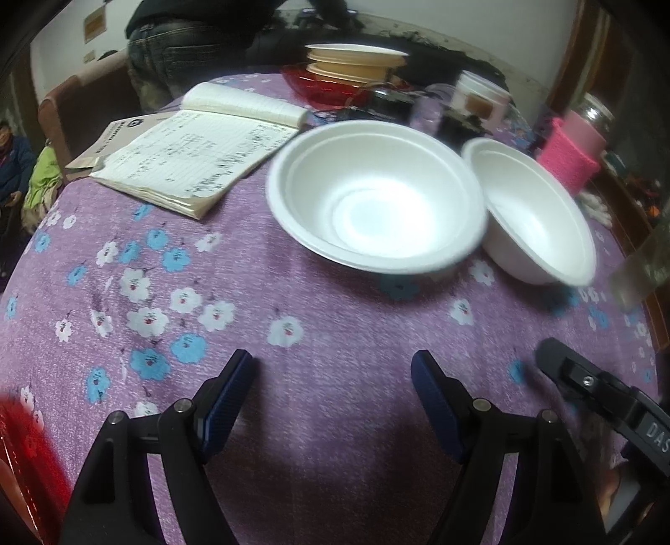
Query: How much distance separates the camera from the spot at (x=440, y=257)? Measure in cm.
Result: 11.2 cm.
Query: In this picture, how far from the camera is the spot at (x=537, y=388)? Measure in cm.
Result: 12.2 cm.
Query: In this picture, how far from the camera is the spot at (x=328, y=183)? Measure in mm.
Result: 176 mm.
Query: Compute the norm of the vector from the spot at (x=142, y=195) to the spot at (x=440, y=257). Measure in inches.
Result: 8.6 in.
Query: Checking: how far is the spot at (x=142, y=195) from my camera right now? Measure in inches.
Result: 6.3 in.
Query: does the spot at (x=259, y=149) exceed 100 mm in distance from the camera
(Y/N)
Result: Y.
